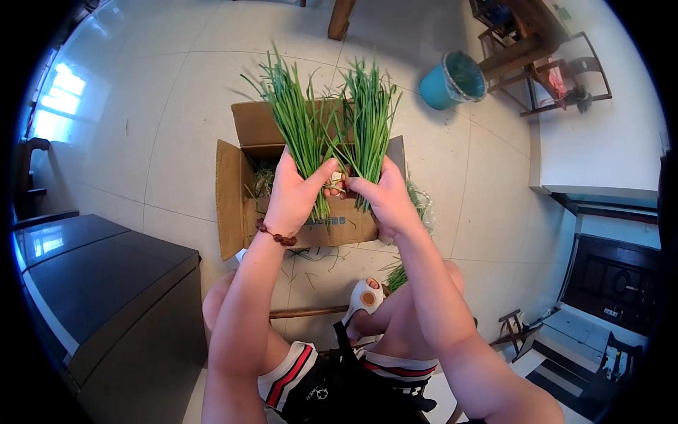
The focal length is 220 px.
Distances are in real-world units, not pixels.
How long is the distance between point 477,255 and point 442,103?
871 millimetres

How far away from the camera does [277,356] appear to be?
0.31 m

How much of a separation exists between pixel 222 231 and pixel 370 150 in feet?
1.11

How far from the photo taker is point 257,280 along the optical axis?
0.836ft

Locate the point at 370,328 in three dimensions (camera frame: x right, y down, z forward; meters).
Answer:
(0.078, 0.356, 0.566)

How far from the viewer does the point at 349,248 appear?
92.2 cm

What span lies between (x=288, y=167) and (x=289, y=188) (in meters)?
0.03

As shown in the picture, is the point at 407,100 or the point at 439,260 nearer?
the point at 439,260

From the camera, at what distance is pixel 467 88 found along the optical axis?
2.794ft

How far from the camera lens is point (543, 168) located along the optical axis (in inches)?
41.99

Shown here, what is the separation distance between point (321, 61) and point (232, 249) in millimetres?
885

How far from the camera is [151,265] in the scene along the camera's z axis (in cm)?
75.7

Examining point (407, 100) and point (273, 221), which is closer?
point (273, 221)

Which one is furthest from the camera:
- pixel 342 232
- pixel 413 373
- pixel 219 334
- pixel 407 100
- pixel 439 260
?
pixel 407 100

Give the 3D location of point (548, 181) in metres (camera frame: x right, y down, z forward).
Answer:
(1.480, -0.183, 1.042)

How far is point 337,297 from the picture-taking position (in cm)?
93.1

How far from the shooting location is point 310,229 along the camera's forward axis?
571mm

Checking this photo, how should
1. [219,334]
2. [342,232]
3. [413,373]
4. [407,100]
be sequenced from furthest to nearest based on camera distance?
1. [407,100]
2. [342,232]
3. [413,373]
4. [219,334]

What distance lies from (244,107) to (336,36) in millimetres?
712

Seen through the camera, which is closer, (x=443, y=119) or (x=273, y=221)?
(x=273, y=221)

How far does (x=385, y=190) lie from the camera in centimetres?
28.4

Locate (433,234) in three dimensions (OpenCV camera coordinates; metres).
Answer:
(0.446, 0.138, 1.015)

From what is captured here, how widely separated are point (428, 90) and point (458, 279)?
0.95 meters
